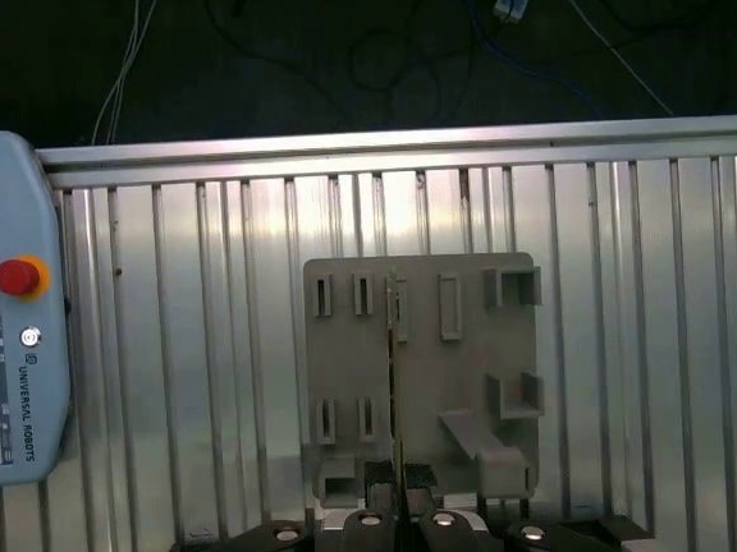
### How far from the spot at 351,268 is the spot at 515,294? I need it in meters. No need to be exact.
About 0.15 meters.

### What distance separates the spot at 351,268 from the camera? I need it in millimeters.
About 451 millimeters.

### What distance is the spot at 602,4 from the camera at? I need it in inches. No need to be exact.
About 53 inches.

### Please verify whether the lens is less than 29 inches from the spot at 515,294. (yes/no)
Yes.

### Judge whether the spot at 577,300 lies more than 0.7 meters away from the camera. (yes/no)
No.

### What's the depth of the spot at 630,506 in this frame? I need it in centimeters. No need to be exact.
About 46 centimeters.

